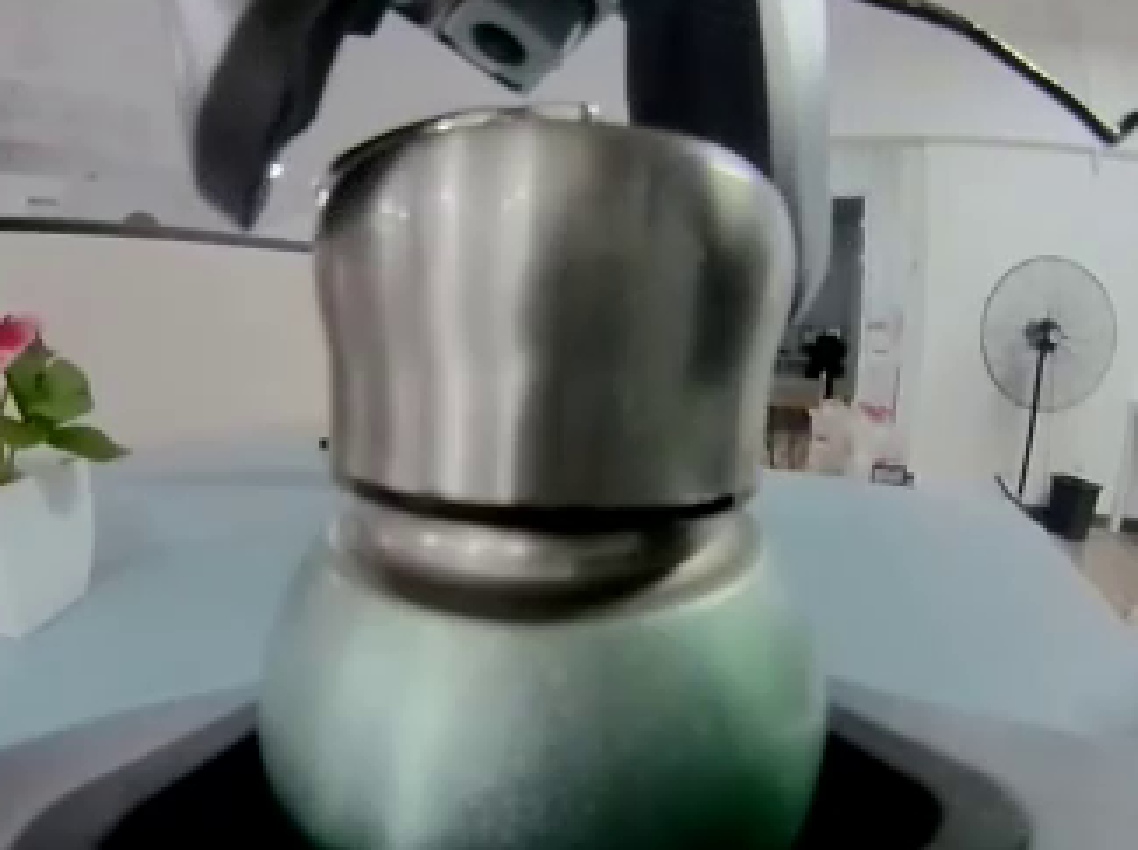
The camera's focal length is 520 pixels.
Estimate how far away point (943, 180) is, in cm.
219.6
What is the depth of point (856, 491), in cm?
43.9
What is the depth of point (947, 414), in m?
2.32
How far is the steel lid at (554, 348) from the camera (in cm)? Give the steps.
True size: about 4.9 cm
Edges: (554, 117), (554, 515)
Apparent size = 515 - 117 = 398 px
Distance from the camera = focal length * true size / apparent size = 520 * 4.9 / 398 = 6.4 cm
